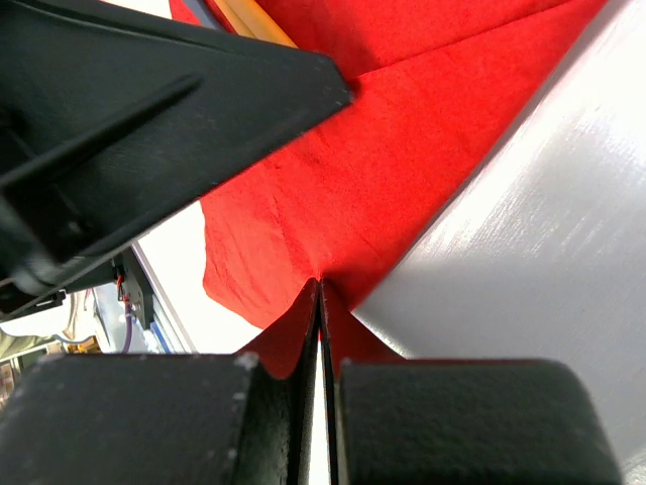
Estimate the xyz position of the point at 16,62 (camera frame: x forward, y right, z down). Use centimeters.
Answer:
(9.0, -7.1, -4.1)

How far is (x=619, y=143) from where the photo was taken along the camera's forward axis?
7.0cm

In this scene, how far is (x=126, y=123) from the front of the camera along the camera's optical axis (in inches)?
3.60

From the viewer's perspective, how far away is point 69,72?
9.1cm

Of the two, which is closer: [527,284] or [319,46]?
[527,284]

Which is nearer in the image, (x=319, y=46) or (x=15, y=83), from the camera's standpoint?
(x=15, y=83)

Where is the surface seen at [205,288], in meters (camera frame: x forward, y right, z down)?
(0.245, -0.074, 0.029)

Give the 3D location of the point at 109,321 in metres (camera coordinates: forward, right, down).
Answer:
(0.754, -0.413, 0.153)

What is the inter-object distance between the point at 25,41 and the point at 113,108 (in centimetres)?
2.3

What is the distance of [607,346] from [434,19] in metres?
0.080

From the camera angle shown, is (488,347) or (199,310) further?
(199,310)

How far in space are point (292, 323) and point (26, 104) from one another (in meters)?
0.082

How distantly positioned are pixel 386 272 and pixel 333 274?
23 mm

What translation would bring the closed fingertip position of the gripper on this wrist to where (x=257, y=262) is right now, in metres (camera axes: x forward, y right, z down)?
(0.030, -0.027, -0.009)

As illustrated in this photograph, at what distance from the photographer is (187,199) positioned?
0.308 ft

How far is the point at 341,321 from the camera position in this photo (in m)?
0.101

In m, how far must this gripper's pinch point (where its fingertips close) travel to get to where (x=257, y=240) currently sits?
0.041

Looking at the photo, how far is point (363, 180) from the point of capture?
11.6 cm

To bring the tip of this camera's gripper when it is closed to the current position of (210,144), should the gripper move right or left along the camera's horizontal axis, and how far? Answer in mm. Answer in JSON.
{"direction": "left", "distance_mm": 25}

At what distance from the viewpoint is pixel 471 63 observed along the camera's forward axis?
8.3cm

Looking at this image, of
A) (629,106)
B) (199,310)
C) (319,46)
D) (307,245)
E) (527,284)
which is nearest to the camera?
(629,106)

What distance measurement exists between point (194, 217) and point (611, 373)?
22.4 cm

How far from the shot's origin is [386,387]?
1.24 inches

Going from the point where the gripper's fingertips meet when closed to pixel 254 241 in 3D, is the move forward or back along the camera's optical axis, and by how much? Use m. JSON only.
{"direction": "forward", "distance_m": 0.028}

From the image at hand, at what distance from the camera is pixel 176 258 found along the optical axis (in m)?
0.303

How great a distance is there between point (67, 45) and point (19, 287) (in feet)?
0.184

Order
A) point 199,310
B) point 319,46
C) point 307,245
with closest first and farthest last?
point 319,46
point 307,245
point 199,310
